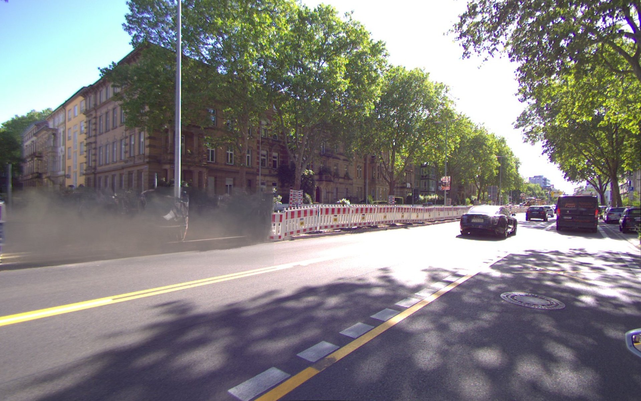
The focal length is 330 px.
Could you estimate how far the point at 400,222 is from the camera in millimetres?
19096

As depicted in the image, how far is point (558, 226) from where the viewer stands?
22.2 meters

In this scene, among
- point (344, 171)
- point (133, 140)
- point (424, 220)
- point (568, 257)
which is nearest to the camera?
point (568, 257)

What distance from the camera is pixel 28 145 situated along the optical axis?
2866 inches

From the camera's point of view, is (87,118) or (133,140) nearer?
(133,140)

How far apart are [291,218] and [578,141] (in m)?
42.3

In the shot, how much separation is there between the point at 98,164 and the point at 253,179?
18.7m

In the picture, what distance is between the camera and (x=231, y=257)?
7.66 m

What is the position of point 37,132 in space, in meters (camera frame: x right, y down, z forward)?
(-57.10, -13.48, 65.66)

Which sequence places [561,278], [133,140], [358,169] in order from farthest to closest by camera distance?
[358,169], [133,140], [561,278]

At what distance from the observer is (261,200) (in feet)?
137

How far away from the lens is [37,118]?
2670 inches

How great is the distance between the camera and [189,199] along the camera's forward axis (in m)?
30.7

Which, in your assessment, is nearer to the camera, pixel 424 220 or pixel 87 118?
pixel 424 220

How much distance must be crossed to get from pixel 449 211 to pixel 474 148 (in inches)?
1864

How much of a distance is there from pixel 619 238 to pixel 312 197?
37768 mm

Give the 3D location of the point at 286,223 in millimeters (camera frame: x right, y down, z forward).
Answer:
(-1263, 706, 11555)

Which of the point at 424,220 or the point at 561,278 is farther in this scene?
the point at 424,220

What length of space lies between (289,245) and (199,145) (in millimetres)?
27844

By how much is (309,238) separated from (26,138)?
9348cm

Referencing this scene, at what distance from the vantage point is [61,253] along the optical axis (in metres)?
8.36

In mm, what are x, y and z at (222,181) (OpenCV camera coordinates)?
(-11351, -2339, 37310)

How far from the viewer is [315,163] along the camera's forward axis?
1983 inches
